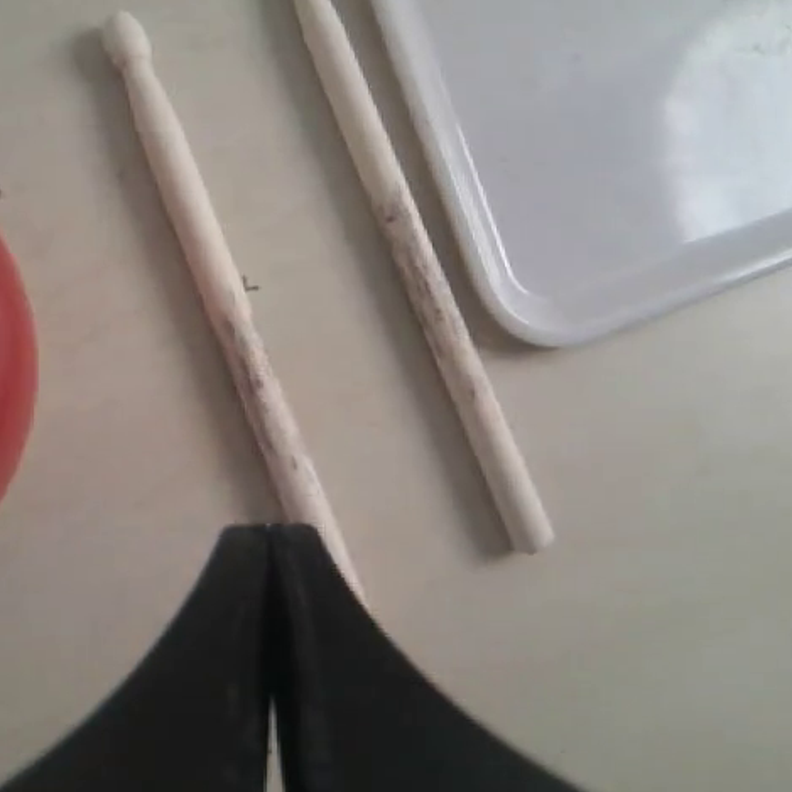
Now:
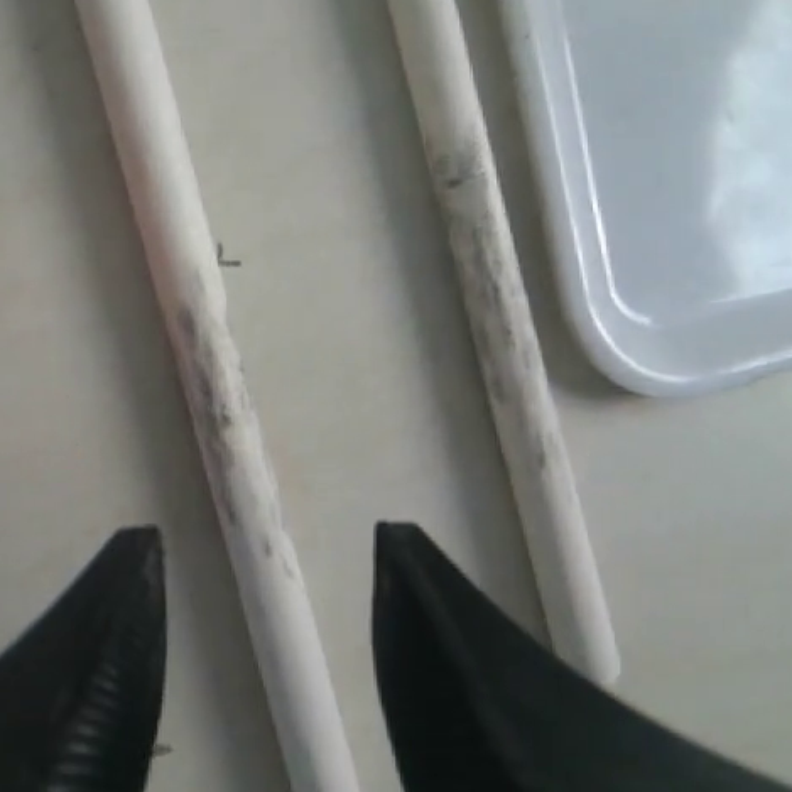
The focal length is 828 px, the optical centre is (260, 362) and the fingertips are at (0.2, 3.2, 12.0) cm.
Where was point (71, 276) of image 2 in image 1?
[154, 306]
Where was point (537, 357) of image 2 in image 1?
[462, 326]
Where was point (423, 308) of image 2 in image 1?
[381, 303]
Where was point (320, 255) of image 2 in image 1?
[309, 276]
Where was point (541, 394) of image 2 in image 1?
[467, 350]
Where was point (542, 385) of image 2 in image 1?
[468, 344]
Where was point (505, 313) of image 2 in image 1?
[434, 299]
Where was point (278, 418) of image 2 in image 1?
[298, 384]
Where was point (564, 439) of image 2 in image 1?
[489, 379]
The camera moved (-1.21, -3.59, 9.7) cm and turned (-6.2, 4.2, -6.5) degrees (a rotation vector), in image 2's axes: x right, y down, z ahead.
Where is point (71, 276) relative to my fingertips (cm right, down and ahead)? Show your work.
Match in image 1: (154, 306)
Lens distortion: small
Corrected for the turn = (154, 306) rotated by (6.2, -4.2, 6.5) degrees = (102, 198)
Disparity in y = 198 − 276 = -78 px
Pixels from centre = 198 − 362 = -164 px
Depth = (focal length × move down − pixels from centre × move ahead) ÷ disparity = (828 × (-3.59) − (-164) × 9.7) ÷ (-78) = (-2972.52 − (-1590.8)) ÷ (-78) = -1381.72 ÷ (-78) = 17.7 cm
Right of the camera = (x − centre x) × depth ÷ focal length = (71 − 260) × 17.7 ÷ 828 = -4.0 cm
Down from the camera = (y − centre y) × depth ÷ focal length = (276 − 362) × 17.7 ÷ 828 = -1.8 cm
Offset = (right, down, depth) − fingertips = (-4.0, -1.8, 17.7) − (0.2, 3.2, 12.0) = (-4.2, -5.0, 5.7) cm
Is that point where the fingertips would close? no
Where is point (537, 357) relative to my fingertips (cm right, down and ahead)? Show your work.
Match in image 1: (462, 326)
Lens distortion: small
Corrected for the turn = (462, 326) rotated by (6.2, -4.2, 6.5) degrees = (408, 257)
Disparity in x = 408 − 537 = -129 px
Pixels from centre = 408 − 260 = 148 px
Depth = (focal length × move right − pixels from centre × move ahead) ÷ disparity = (828 × (-1.21) − 148 × 9.7) ÷ (-129) = (-1001.88 − 1435.6) ÷ (-129) = -2437.48 ÷ (-129) = 18.9 cm
Right of the camera = (x − centre x) × depth ÷ focal length = (537 − 260) × 18.9 ÷ 828 = 6.3 cm
Down from the camera = (y − centre y) × depth ÷ focal length = (357 − 362) × 18.9 ÷ 828 = -0.1 cm
Offset = (right, down, depth) − fingertips = (6.3, -0.1, 18.9) − (0.2, 3.2, 12.0) = (6.1, -3.3, 6.9) cm
Is that point where the fingertips would close? no
